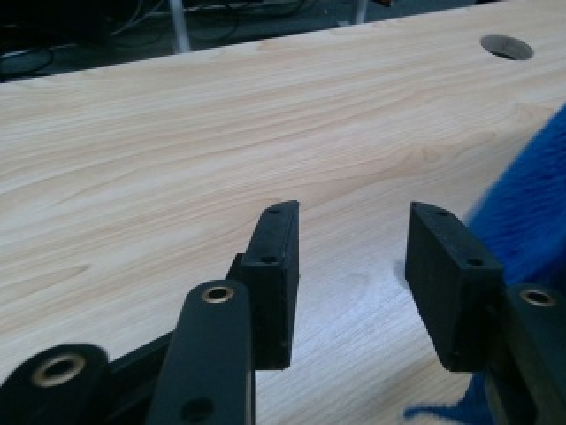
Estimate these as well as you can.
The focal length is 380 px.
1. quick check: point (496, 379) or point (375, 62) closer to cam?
point (496, 379)
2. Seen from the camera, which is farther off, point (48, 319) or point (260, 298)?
point (48, 319)
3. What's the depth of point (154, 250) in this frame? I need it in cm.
19.2
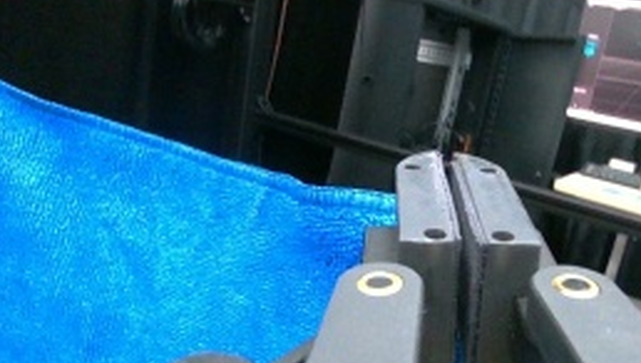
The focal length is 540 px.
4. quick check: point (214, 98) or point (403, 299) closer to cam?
point (403, 299)
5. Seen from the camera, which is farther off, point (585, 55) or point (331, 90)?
point (331, 90)
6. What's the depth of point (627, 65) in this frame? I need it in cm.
139.6
